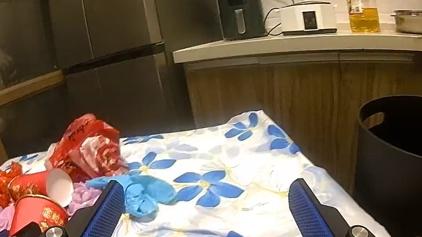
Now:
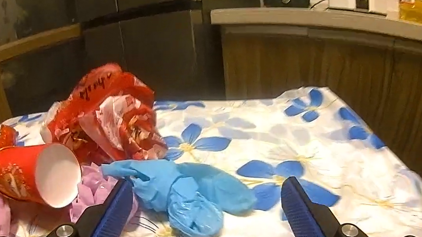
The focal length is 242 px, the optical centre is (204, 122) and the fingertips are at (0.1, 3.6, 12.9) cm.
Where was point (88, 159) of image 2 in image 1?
[77, 179]
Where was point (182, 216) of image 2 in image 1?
[132, 205]
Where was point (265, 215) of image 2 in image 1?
[185, 204]
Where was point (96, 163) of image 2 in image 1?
[82, 181]
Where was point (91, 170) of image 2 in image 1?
[79, 185]
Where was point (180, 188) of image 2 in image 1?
[131, 190]
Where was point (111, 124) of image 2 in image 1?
[90, 155]
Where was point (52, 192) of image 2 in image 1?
[57, 198]
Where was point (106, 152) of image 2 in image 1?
[88, 174]
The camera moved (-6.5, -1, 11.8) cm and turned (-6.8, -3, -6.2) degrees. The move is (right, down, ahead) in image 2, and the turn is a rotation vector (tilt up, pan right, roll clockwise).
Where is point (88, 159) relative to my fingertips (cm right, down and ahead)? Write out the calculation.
In image 1: (77, 179)
Lens distortion: too large to triangulate
Depth by eye ≈ 22.5 cm
Right of the camera ≈ -11.8 cm
Down from the camera ≈ 3.8 cm
From the fingertips = (right, down, depth) − fingertips = (-11.8, 3.8, 22.5) − (0.1, 3.6, 12.9) = (-11.9, 0.2, 9.6) cm
Between the fingers? no
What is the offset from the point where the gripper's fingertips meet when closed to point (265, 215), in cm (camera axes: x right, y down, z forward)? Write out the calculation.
In image 1: (185, 204)
Lens distortion: too large to triangulate
Depth by eye ≈ 17.7 cm
Right of the camera ≈ 4.8 cm
Down from the camera ≈ 7.4 cm
From the fingertips = (right, down, depth) − fingertips = (4.8, 7.4, 17.7) − (0.1, 3.6, 12.9) = (4.7, 3.8, 4.8) cm
Between the fingers? no
